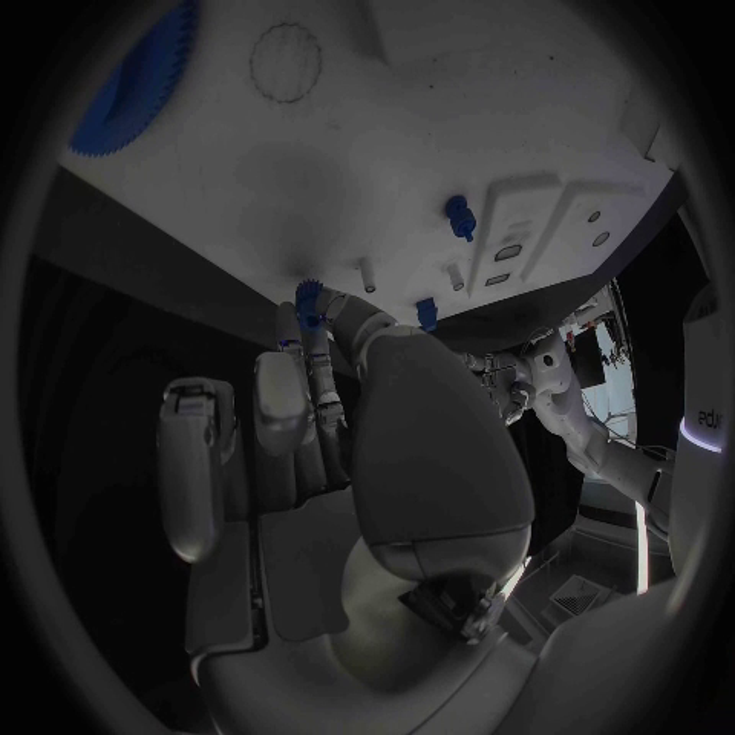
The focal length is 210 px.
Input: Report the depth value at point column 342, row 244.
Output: 0.115 m
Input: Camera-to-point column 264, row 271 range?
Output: 0.118 m
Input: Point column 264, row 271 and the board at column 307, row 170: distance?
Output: 0.064 m
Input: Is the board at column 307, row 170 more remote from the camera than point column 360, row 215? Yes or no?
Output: No
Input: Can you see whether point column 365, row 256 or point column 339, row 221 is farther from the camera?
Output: Point column 365, row 256
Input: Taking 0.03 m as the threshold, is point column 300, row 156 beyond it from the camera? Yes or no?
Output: Yes
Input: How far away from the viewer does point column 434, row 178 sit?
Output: 0.083 m
